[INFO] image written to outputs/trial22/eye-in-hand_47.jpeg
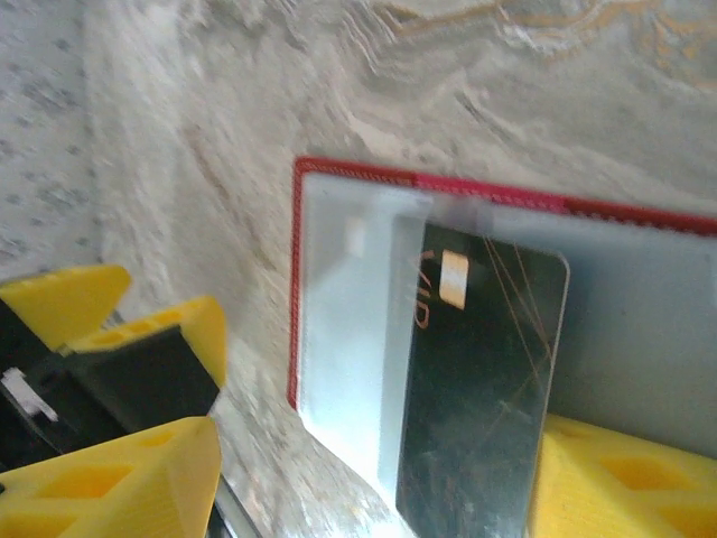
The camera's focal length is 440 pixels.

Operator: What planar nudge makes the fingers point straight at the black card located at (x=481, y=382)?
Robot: Right 25 mm, then up 11 mm.
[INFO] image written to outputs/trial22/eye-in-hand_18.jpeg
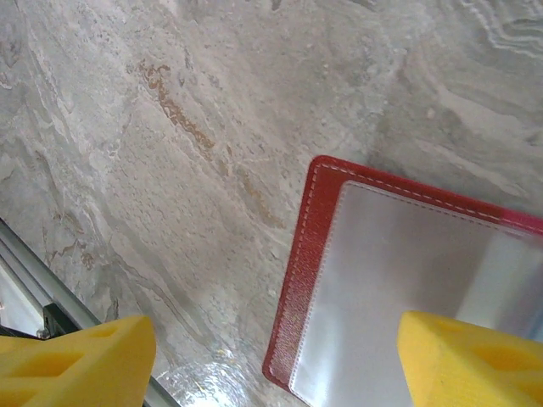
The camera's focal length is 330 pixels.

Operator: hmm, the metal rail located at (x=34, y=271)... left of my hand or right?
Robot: Left.
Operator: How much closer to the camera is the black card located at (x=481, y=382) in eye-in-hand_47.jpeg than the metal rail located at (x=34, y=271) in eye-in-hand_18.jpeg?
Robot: 285 mm.
